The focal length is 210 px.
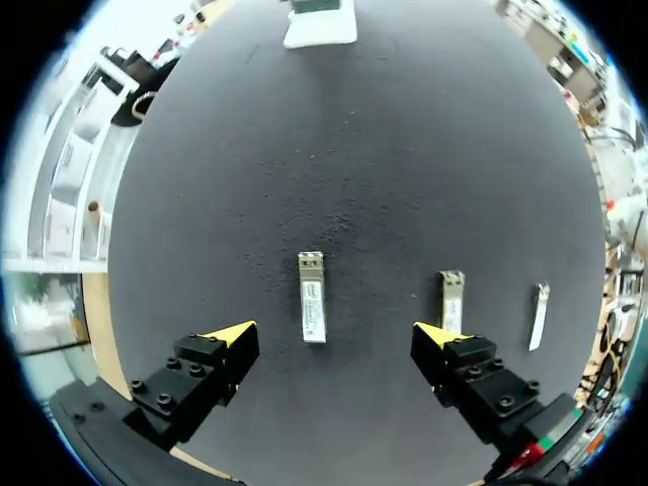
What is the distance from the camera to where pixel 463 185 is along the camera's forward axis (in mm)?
128

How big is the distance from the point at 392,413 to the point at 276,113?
0.819 feet

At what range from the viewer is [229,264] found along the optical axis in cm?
13.7

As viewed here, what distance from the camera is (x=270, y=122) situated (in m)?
0.145

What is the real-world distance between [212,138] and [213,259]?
11.0 cm

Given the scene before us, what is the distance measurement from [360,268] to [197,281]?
12.2 centimetres

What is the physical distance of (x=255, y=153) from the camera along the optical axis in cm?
14.4

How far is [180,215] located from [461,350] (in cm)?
20.6

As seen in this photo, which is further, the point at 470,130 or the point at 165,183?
the point at 165,183

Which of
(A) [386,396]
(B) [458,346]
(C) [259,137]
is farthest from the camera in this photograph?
(C) [259,137]

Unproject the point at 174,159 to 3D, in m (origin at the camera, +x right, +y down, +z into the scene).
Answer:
(-0.157, -0.087, 0.153)

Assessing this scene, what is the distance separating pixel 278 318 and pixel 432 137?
0.170 m

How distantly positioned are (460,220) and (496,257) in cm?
4.1

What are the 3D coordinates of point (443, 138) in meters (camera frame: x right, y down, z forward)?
(0.084, -0.084, 0.132)

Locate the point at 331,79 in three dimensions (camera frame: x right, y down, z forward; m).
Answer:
(-0.002, -0.148, 0.145)

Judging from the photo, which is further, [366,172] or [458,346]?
[366,172]

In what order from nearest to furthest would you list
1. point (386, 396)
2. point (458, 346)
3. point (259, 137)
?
point (458, 346)
point (386, 396)
point (259, 137)

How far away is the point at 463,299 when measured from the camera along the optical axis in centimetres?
12.1

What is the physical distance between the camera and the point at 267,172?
5.55 inches

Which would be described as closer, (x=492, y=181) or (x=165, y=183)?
(x=492, y=181)

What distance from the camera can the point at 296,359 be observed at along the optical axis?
0.127 meters

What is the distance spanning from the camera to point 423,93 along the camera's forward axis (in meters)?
0.136

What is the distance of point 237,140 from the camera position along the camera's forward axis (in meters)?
0.147
